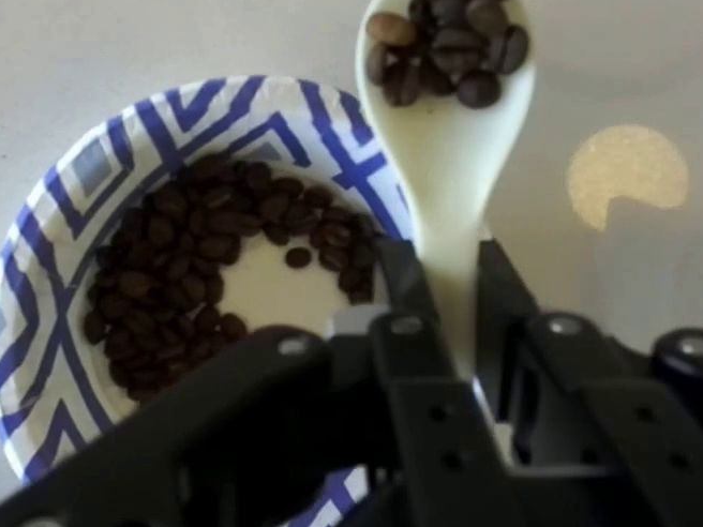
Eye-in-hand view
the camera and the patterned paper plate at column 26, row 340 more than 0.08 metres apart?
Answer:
Yes.
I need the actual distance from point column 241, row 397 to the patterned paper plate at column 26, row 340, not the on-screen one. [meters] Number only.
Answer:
0.119
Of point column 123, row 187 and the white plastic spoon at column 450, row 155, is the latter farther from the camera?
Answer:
No.
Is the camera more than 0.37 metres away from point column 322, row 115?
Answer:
No.
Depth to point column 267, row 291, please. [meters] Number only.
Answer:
0.252
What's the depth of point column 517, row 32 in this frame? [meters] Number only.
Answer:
0.149
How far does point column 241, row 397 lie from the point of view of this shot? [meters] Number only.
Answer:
0.107
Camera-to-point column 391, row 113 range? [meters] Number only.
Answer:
0.151
